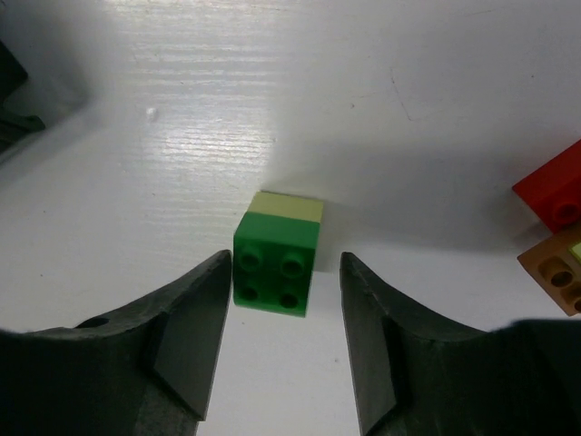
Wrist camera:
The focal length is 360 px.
The green lego — real length? Roughly is fine. Say it as you would aloud. Five centimetres.
Does a 7.2 centimetres opening suffice to grasp the green lego across its width? Reply YES or NO. YES.
How far do you reckon the red brick at column 553, row 186 is from the green lego at column 277, row 268? Roughly is fine. Say it as you would aloud. Eleven centimetres.
